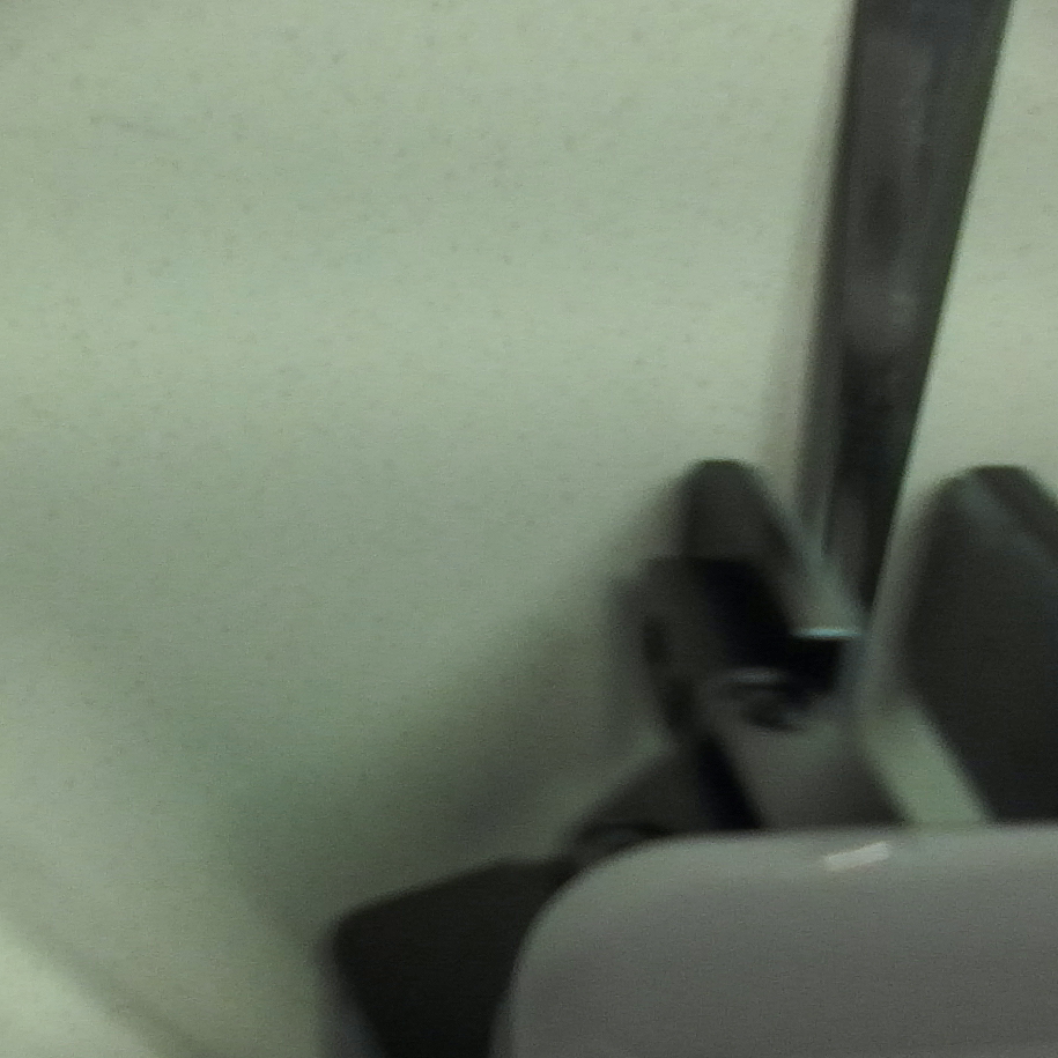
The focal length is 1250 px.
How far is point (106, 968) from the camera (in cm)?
19.9
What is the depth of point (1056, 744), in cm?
12.5
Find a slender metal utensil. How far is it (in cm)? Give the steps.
Position in the image: (903, 143)
Endpoints: (826, 247), (950, 274)
Span in the image = sqrt((950 - 826)^2 + (274 - 247)^2) = 127 px
True span ≈ 1.4 cm
Depth = focal length * true span / span in the image = 1250 * 1.4 / 127 = 13.8 cm
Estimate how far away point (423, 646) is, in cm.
16.7
